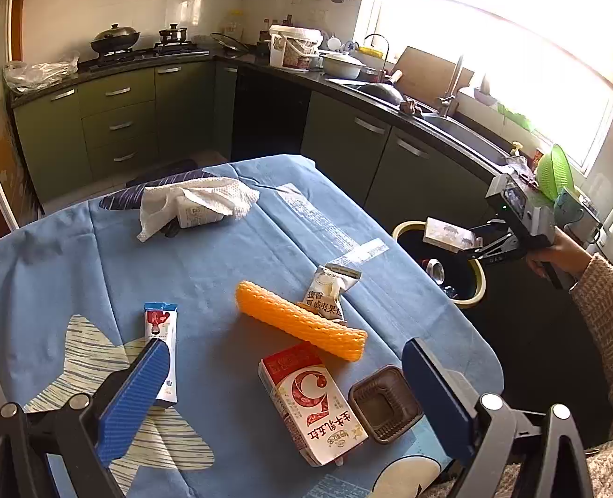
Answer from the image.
Looking at this photo, what's the depth of the point at x=208, y=140? Round it.
188 centimeters
The point at x=52, y=307 is how far from the camera? Round it.
25 centimeters
The point at x=207, y=496: more than 30 centimeters from the lens or not? Answer yes or no.
no
